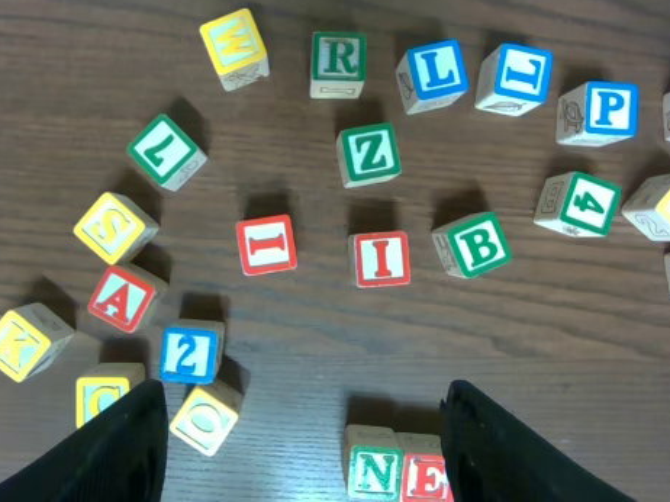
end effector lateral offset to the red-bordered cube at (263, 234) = 0.020 m to the left.
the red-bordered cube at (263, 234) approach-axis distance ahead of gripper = 0.166 m.
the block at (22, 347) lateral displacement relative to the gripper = 0.153 m to the left.
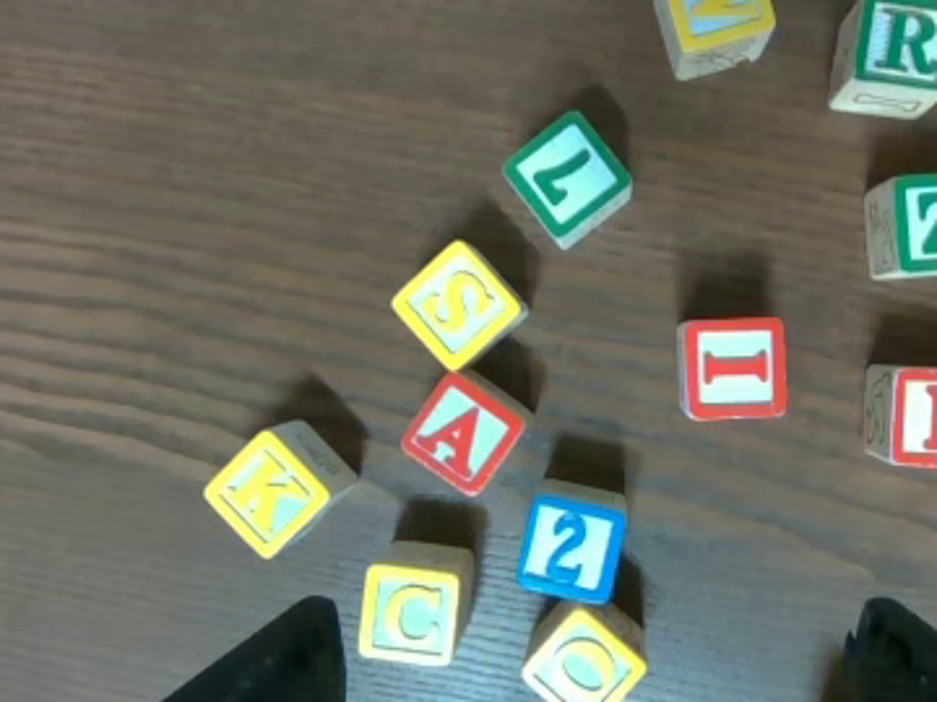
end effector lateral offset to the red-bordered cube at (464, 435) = 0.038 m to the left.
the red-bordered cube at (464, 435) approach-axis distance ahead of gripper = 0.152 m.
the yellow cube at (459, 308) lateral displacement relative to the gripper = 0.039 m to the left.
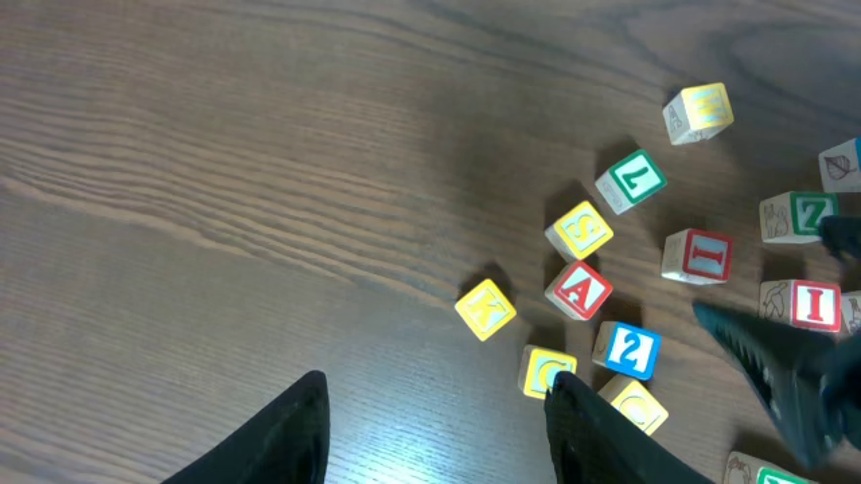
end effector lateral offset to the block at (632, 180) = 0.135 m to the right.
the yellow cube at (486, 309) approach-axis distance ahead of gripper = 0.166 m.
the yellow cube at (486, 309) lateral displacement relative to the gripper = 0.035 m to the right.
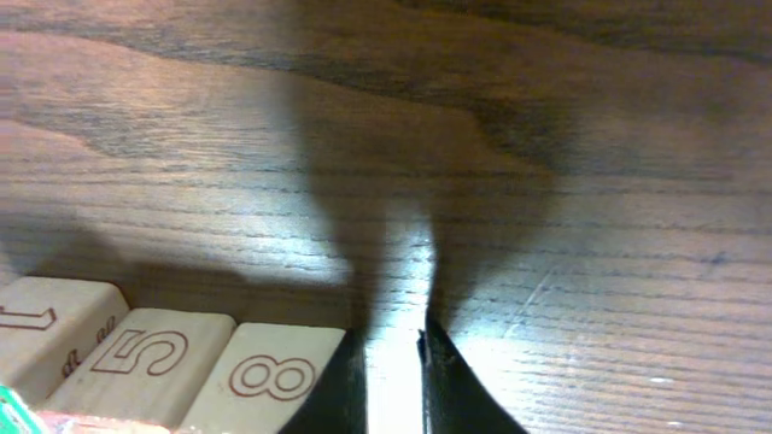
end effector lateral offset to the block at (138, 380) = 0.054 m to the left.
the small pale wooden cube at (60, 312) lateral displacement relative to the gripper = 0.078 m to the left.
